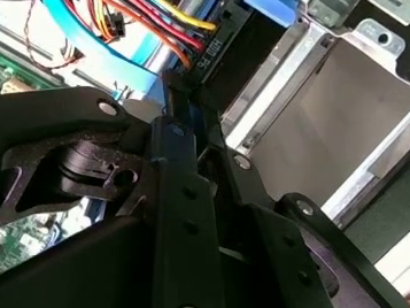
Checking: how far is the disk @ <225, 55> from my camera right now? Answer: Its depth is about 6.2 inches.
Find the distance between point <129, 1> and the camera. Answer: Close to 5.7 inches.
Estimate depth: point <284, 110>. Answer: 12.8 inches from the camera.
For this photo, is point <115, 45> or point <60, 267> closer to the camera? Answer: Point <60, 267> is closer.
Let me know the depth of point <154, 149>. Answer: It's 4.3 inches away.
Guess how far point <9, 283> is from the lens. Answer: Somewhere near 2.6 inches.
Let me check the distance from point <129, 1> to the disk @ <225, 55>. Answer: It's about 1.5 inches.
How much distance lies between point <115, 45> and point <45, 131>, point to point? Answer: It's about 8.5 inches.
